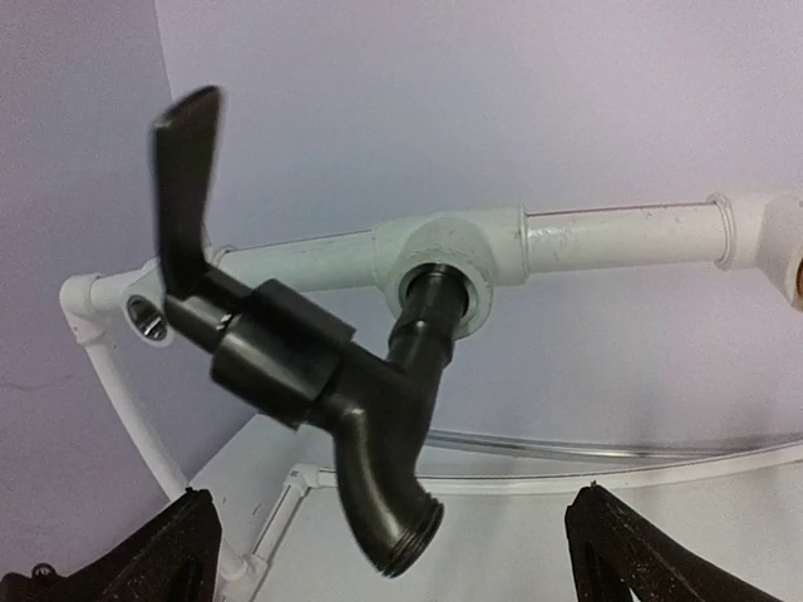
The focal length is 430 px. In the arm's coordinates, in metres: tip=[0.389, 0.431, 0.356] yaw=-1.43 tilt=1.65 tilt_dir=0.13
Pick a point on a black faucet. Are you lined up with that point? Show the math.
Black faucet: at (285, 356)
Where the gripper would land if lowered straight down: (401, 517)
Offset right in the image ≈ -0.017 m
Offset up in the image ≈ 0.009 m
Image right, in the arm's axes = (cos(yaw), sin(yaw)) = (cos(-1.43), sin(-1.43)) = (0.140, -0.990)
Image up, in the arm's axes = (-sin(yaw), cos(yaw)) = (0.990, 0.140)
Move = offset right × image right + offset up × image up = -0.017 × (0.140, -0.990) + 0.009 × (0.990, 0.140) = (0.007, 0.018) m
New position = tip + move = (0.389, 0.431) + (0.007, 0.018) = (0.396, 0.449) m
Distance to move = √(0.007² + 0.018²) = 0.019 m
Lined up (within 0.02 m)? 0.019 < 0.02, so yes
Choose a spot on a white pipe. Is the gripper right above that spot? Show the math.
White pipe: at (622, 237)
Where the gripper would land if lowered straight down: (401, 517)
Offset right in the image ≈ 0.093 m
Offset up in the image ≈ 0.077 m
Image right, in the arm's axes = (cos(yaw), sin(yaw)) = (cos(-1.43), sin(-1.43)) = (0.140, -0.990)
Image up, in the arm's axes = (-sin(yaw), cos(yaw)) = (0.990, 0.140)
Move = offset right × image right + offset up × image up = 0.093 × (0.140, -0.990) + 0.077 × (0.990, 0.140) = (0.089, -0.081) m
New position = tip + move = (0.389, 0.431) + (0.089, -0.081) = (0.478, 0.350) m
Distance to move = √(0.089² + (-0.081)²) = 0.120 m
Lined up (within 0.02 m)? 0.120 ≥ 0.02, so no
